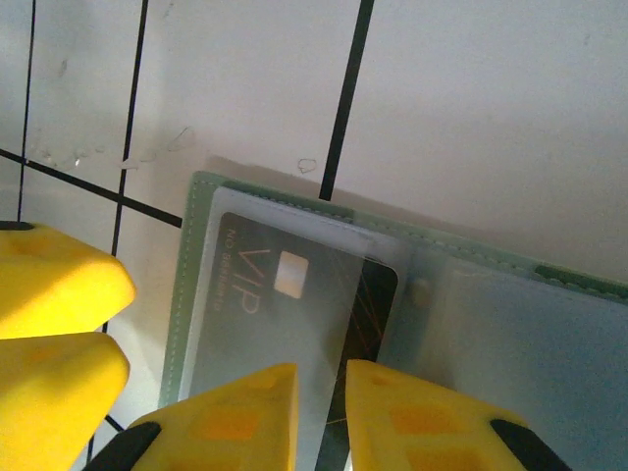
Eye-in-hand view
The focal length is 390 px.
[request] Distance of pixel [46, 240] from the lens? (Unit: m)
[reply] 0.118 m
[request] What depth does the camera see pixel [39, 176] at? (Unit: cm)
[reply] 20.5 cm
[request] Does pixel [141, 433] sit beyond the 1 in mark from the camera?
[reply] Yes
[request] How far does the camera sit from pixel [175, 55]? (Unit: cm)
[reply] 14.2 cm
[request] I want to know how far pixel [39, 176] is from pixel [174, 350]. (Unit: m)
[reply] 0.142 m
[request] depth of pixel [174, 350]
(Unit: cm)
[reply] 13.2 cm
